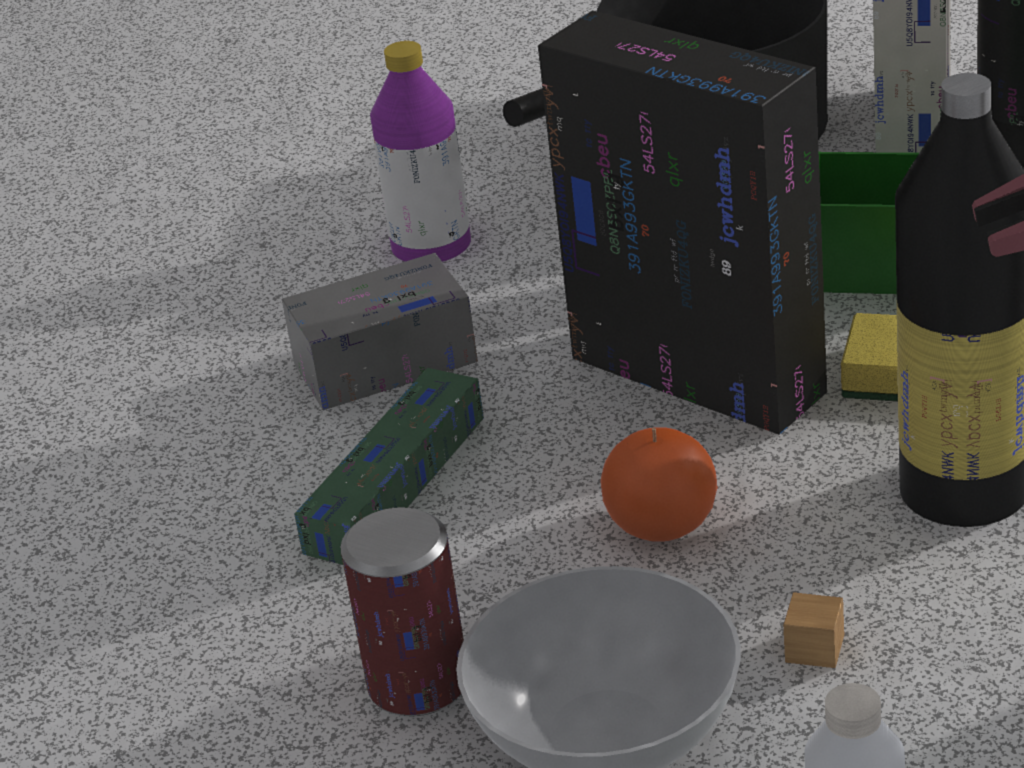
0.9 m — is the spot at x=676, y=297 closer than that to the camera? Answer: no
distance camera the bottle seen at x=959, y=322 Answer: 1.45 m
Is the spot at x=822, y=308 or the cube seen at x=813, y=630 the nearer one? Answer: the cube seen at x=813, y=630
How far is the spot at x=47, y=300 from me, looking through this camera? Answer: 1.92 m
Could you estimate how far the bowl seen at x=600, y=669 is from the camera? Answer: 1.45 m
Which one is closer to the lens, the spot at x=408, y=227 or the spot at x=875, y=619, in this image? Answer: the spot at x=875, y=619
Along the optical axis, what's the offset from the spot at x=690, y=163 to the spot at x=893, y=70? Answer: 0.28 m
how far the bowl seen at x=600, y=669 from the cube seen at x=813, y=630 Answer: 0.14 m
